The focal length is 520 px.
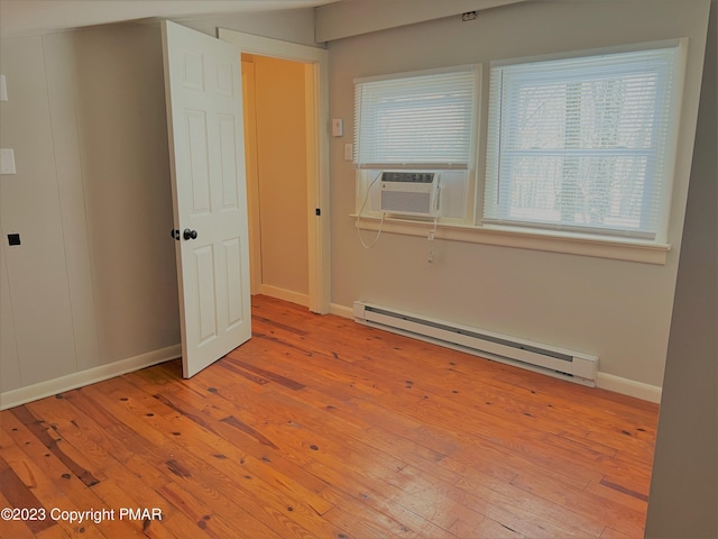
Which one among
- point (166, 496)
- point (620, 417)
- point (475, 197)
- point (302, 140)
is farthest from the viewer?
point (302, 140)

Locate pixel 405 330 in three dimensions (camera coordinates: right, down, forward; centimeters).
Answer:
(35, 46, 393)

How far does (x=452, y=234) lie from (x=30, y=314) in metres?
2.58

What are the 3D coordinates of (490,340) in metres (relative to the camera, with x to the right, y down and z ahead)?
(0.87, 0.47, 3.45)

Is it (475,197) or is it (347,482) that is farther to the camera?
(475,197)

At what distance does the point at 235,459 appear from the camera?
7.61ft

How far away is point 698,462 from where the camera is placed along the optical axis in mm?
1076

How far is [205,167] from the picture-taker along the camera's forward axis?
3180 millimetres

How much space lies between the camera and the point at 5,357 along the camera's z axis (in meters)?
2.76

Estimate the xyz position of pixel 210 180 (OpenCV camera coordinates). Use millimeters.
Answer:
(-921, -553, 3227)

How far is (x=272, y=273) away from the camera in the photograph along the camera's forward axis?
5094mm

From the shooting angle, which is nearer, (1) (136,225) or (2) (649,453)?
(2) (649,453)

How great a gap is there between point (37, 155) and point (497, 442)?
2760 millimetres

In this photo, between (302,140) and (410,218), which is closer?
(410,218)

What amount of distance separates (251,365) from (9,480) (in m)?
1.46

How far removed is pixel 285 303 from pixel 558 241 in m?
2.63

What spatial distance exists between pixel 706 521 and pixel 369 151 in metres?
3.25

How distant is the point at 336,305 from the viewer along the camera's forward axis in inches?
176

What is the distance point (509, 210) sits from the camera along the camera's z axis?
3293mm

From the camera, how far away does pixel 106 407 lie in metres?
2.81

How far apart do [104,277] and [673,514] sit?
2990 millimetres

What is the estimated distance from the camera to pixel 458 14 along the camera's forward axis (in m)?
3.25

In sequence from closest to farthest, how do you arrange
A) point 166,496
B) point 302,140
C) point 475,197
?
point 166,496 → point 475,197 → point 302,140
